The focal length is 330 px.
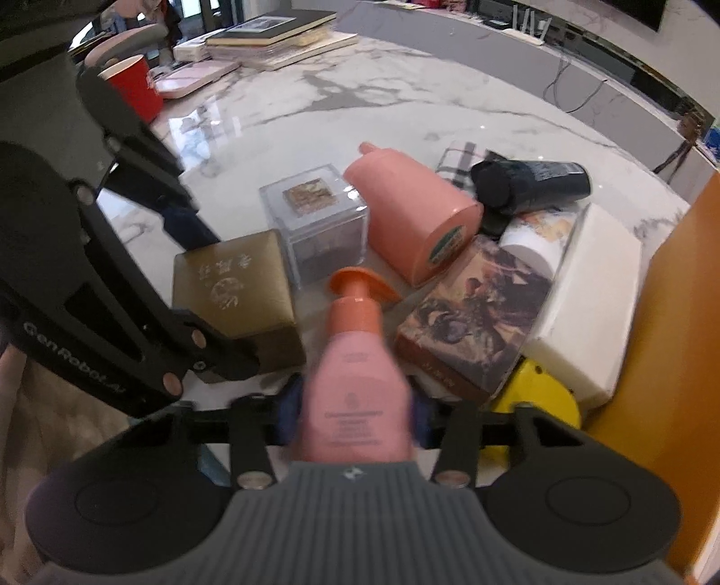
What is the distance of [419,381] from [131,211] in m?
0.27

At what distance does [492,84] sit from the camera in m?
0.39

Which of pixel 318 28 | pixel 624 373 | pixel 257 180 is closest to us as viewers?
pixel 624 373

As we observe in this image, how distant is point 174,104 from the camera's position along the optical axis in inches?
13.91

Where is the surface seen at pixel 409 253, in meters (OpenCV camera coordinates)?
(0.028, -0.025, 0.170)

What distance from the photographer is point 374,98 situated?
336mm

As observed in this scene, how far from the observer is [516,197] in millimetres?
184

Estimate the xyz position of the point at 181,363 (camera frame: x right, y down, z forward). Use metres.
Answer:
(-0.056, 0.019, 0.097)

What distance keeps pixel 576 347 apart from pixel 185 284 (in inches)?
7.79

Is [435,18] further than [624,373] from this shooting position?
Yes

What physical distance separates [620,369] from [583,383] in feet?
0.12

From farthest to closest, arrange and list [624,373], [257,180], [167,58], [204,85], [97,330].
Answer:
1. [167,58]
2. [204,85]
3. [257,180]
4. [624,373]
5. [97,330]

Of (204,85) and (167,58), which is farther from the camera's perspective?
(167,58)

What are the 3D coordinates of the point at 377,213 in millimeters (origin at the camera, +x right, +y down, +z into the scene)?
(12, -48, 178)

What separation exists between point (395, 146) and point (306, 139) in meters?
0.08

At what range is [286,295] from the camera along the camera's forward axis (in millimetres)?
143

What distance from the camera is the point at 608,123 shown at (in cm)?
102.1

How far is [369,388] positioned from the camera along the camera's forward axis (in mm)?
116

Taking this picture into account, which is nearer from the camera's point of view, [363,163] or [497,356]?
[497,356]

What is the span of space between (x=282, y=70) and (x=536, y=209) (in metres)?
0.40

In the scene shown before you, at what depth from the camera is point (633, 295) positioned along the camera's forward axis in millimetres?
167

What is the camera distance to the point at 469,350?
0.15 metres

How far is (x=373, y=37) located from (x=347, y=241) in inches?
81.89
